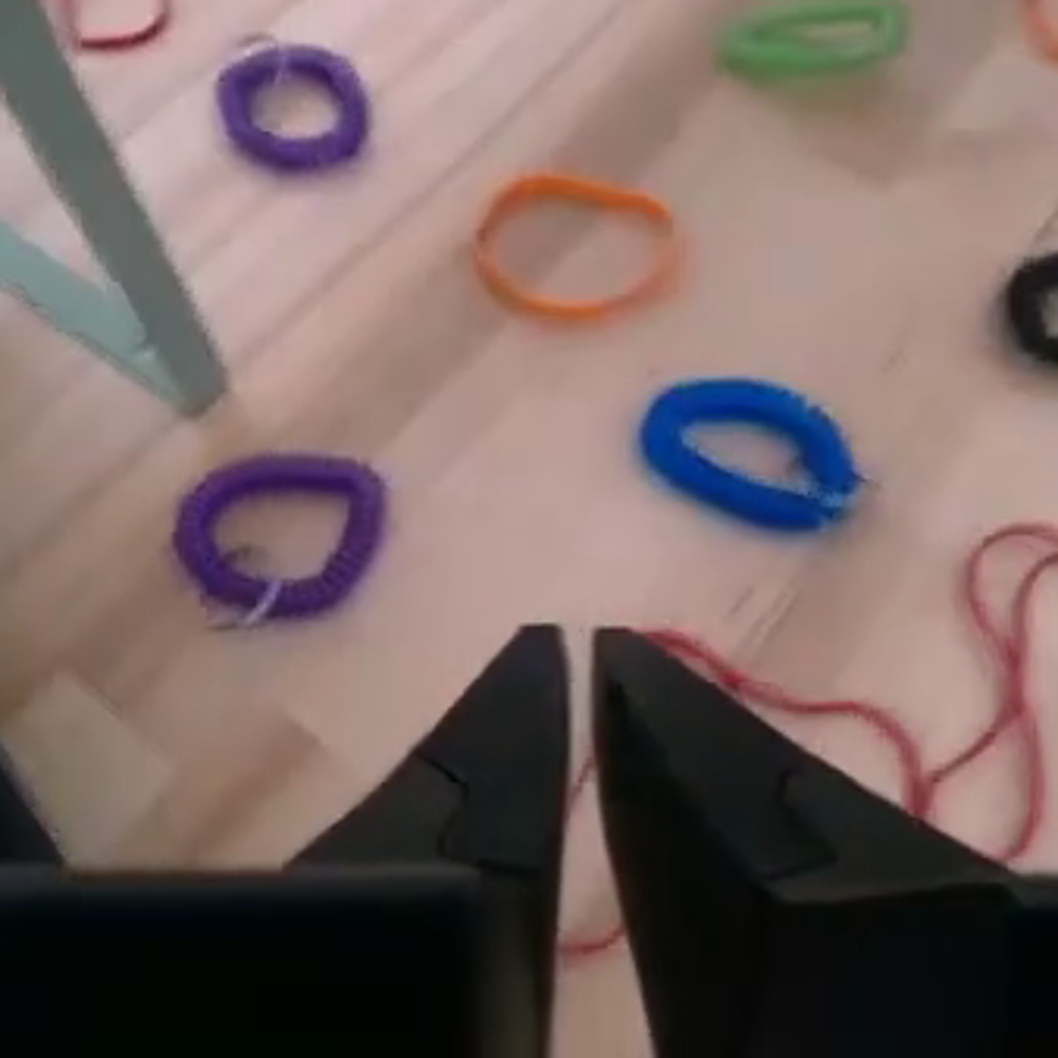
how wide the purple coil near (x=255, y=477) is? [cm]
Around 5.4 centimeters across.
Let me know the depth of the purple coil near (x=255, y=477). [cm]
The depth is 26.9 centimeters.
